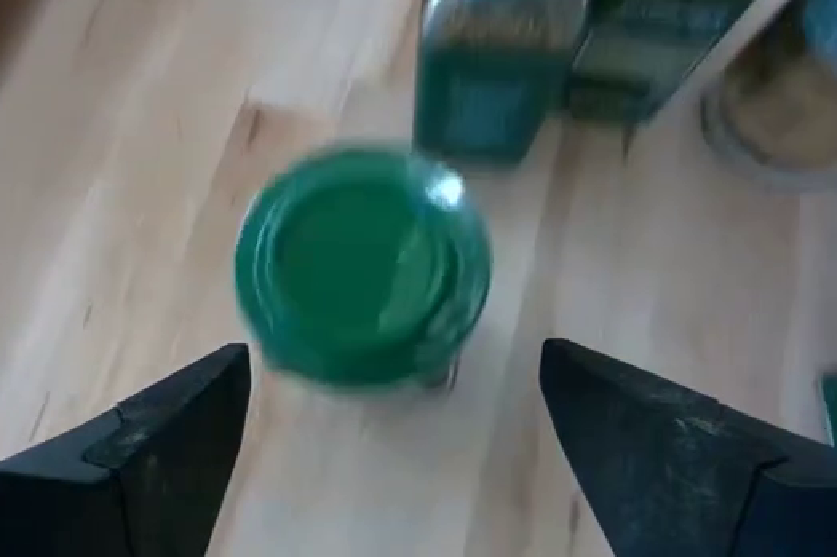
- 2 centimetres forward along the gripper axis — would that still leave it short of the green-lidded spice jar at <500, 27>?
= Yes.
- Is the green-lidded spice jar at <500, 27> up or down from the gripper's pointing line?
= up
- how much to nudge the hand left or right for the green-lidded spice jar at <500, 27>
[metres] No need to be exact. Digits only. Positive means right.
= 0.03
